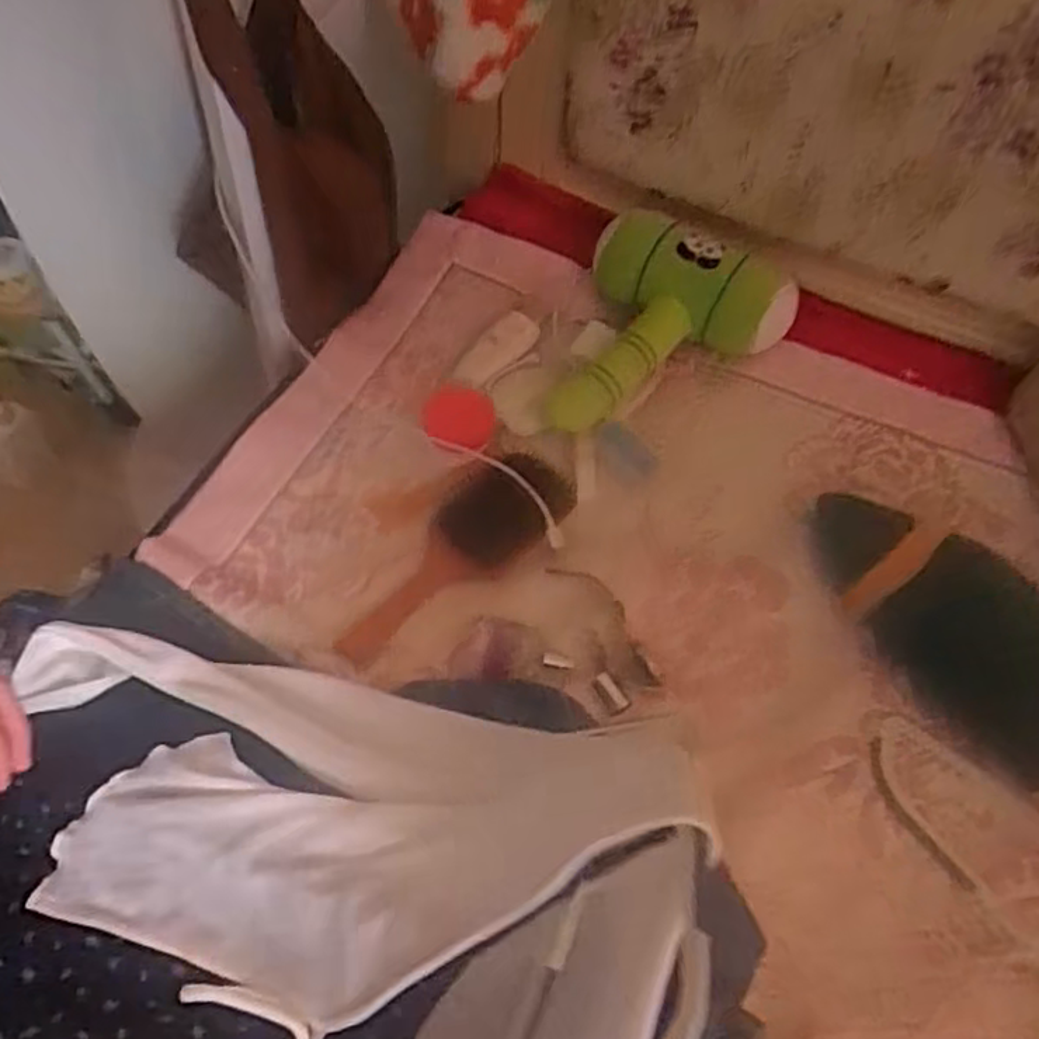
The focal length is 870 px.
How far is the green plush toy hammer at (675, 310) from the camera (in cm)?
80.0
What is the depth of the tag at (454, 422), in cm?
77.7
